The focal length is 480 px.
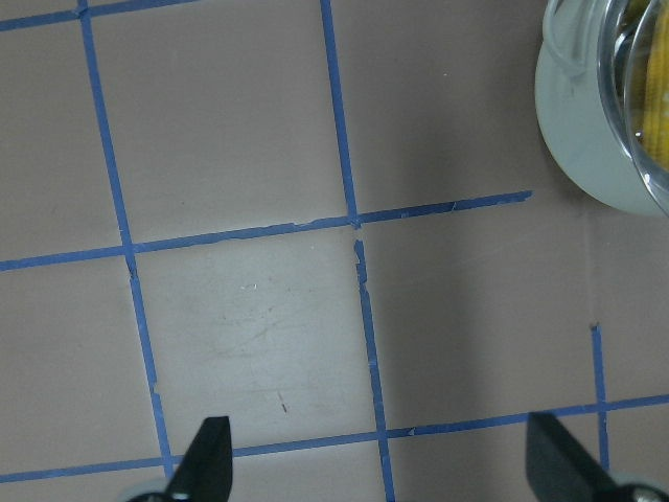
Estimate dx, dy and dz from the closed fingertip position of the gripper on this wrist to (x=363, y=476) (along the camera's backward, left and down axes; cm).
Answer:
(-37.8, -1.6, 19.0)

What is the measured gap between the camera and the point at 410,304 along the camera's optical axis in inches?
20.17

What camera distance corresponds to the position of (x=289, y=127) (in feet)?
1.61

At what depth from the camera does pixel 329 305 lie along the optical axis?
0.51 metres

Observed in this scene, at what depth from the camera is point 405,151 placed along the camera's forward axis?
0.49 m

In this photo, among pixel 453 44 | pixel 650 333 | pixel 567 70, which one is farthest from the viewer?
pixel 650 333

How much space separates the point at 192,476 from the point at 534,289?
0.46 meters

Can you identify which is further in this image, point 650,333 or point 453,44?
point 650,333

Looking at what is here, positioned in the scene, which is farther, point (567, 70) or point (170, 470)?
point (170, 470)

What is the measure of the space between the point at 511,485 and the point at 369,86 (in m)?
0.46

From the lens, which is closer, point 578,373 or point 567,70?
point 567,70

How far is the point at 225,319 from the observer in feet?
1.70

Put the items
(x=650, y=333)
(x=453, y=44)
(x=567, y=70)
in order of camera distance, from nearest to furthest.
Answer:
(x=567, y=70) → (x=453, y=44) → (x=650, y=333)

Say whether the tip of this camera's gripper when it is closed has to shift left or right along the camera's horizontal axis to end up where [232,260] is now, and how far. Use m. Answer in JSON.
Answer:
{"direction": "left", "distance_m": 0.122}

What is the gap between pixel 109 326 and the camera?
0.52 metres

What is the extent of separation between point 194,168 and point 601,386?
48.9cm

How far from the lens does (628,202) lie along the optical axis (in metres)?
0.43

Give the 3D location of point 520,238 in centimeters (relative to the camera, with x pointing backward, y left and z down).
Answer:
(-50.3, -18.9, -1.5)

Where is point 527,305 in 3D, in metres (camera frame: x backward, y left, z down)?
(-0.512, -0.201, 0.056)

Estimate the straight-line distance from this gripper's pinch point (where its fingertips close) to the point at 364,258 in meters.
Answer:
0.35

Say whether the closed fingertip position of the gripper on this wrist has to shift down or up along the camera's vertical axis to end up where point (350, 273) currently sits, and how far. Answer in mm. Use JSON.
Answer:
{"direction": "up", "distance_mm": 36}

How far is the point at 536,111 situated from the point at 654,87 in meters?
0.10

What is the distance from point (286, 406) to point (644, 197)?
396 mm

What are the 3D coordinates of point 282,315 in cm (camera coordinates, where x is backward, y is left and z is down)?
(-51.5, 5.8, 6.6)

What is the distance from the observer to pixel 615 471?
535mm

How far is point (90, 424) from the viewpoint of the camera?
0.53 metres

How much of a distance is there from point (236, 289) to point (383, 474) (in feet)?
0.86
